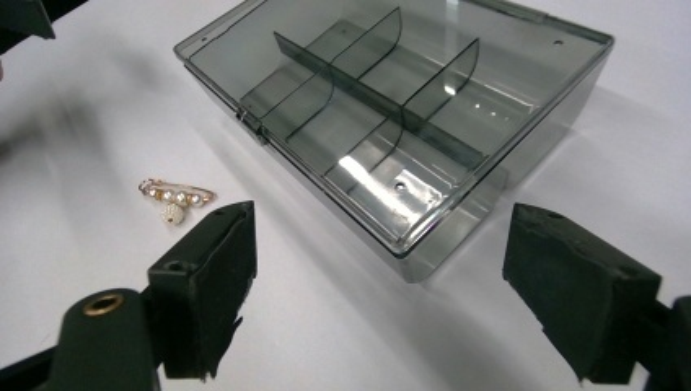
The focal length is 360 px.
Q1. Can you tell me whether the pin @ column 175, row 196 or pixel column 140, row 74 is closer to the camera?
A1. The pin @ column 175, row 196.

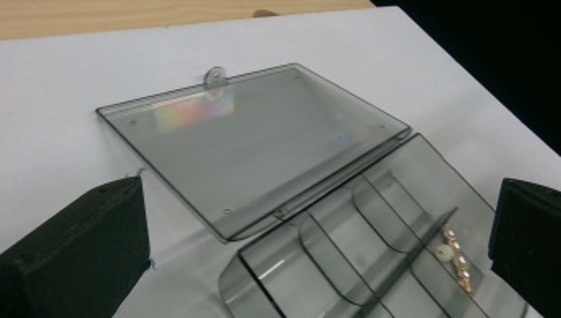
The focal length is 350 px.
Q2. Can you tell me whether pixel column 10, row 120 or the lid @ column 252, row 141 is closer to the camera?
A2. Pixel column 10, row 120.

